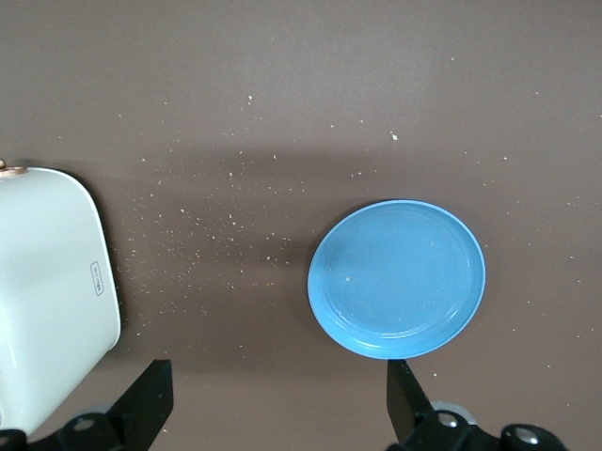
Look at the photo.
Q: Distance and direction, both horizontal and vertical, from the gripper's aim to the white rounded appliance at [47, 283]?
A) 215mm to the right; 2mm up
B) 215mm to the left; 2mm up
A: B
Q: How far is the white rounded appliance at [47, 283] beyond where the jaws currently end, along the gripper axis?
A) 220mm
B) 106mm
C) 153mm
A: C
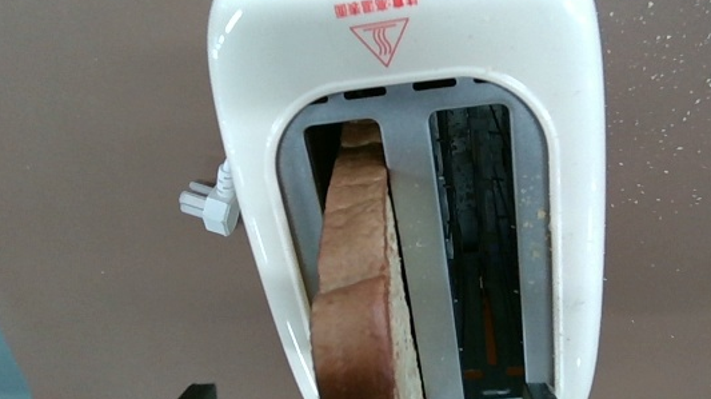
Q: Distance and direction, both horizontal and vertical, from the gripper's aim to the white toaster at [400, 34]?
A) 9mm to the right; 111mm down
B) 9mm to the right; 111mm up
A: B
